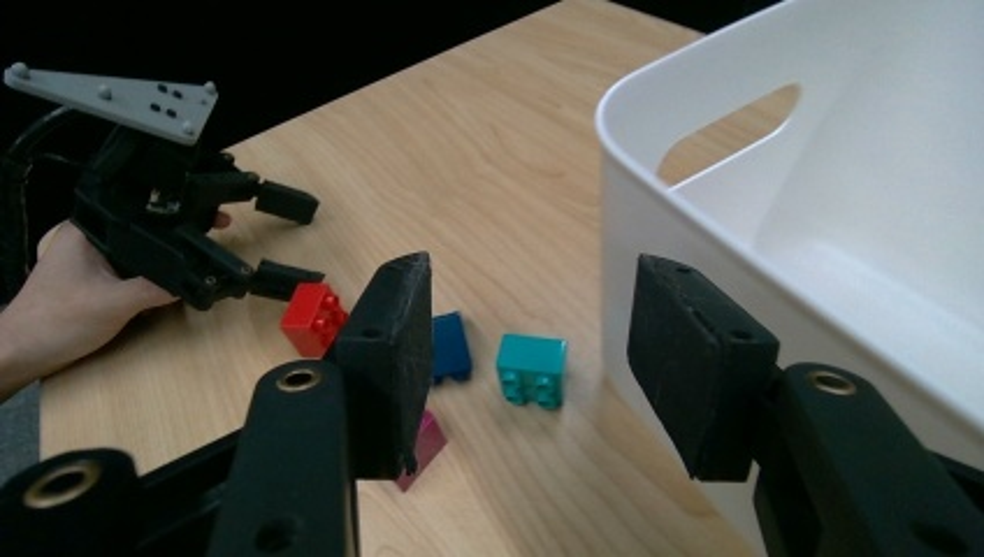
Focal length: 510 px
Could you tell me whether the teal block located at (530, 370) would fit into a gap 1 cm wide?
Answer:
No
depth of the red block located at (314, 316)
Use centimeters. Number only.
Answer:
27.6
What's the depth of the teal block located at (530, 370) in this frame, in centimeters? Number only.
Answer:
23.4
